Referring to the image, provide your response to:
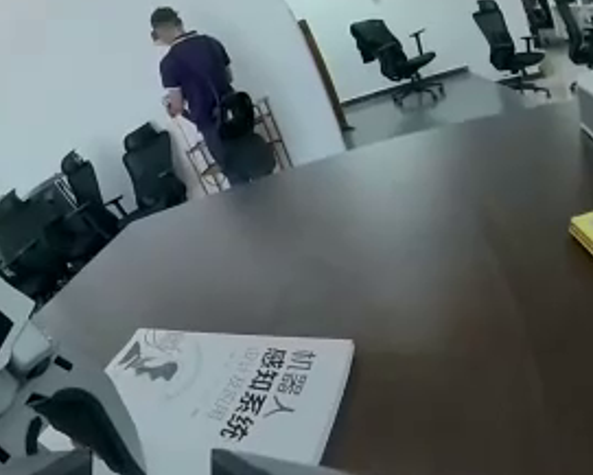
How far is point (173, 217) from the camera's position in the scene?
824 mm

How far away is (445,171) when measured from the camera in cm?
53.9

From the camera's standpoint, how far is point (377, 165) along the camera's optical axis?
2.131ft

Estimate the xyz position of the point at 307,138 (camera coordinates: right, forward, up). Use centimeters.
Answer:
(10.8, 276.1, 77.8)

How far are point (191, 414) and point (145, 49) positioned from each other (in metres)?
3.045

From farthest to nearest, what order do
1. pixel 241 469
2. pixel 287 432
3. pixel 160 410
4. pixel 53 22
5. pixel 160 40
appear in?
pixel 53 22, pixel 160 40, pixel 160 410, pixel 287 432, pixel 241 469

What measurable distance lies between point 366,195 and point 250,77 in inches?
93.44

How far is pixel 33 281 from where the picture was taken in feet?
6.854

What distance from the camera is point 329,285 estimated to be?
37.5 cm

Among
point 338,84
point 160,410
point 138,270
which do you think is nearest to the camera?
point 160,410

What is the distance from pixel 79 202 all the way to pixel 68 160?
39.2 centimetres

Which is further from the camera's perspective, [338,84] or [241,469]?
[338,84]

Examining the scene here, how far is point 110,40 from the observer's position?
243.1cm

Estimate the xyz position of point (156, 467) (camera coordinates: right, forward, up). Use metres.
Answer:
(-0.096, 0.204, -0.180)

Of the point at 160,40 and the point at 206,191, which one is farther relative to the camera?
the point at 206,191

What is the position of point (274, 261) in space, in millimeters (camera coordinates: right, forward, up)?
(-28, 458, -32)

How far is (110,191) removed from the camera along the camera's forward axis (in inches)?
119.35

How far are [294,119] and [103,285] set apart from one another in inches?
93.80

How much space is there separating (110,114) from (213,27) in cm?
122.6

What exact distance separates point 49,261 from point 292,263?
2635mm

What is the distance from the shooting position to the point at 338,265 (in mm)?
406

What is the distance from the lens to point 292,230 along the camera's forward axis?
0.522 metres

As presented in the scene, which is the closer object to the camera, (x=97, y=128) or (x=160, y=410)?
(x=160, y=410)
